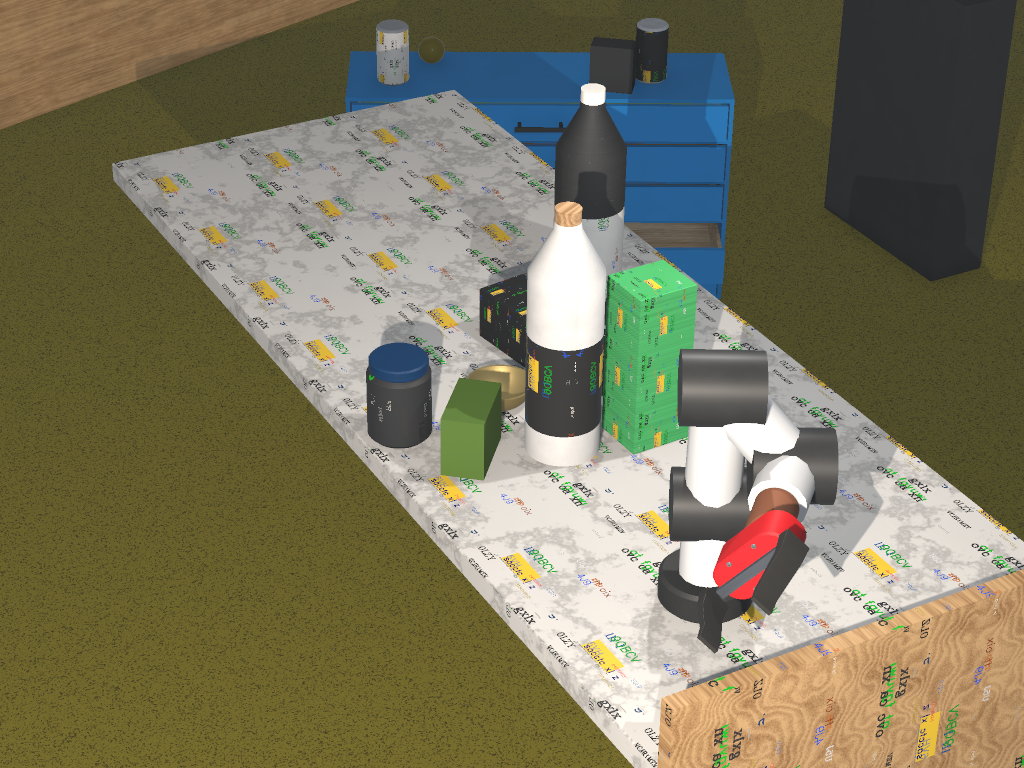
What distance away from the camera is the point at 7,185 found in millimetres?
5300

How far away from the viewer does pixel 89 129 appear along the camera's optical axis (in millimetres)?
5563

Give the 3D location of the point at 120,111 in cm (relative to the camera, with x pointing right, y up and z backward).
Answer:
(-97.4, 67.8, -565.3)

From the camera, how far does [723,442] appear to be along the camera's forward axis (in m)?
2.244

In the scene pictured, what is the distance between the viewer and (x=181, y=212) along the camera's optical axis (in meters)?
3.140

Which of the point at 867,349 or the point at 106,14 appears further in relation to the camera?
the point at 106,14

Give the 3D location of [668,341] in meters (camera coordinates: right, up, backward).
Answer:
(0.178, 0.048, -2.580)

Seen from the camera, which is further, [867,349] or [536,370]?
[867,349]

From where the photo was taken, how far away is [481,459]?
8.441ft

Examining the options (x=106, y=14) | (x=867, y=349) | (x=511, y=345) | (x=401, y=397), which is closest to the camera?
(x=401, y=397)

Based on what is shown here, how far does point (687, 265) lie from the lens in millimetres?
4706

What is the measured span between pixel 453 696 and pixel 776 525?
1.709 metres

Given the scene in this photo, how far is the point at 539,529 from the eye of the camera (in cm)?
250.7

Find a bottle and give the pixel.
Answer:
(564, 344)

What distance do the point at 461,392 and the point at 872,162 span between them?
2624 mm

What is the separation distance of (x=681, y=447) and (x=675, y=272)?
0.695 ft

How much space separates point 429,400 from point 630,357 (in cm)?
24.0

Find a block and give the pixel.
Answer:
(470,429)

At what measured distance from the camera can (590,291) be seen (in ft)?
8.209
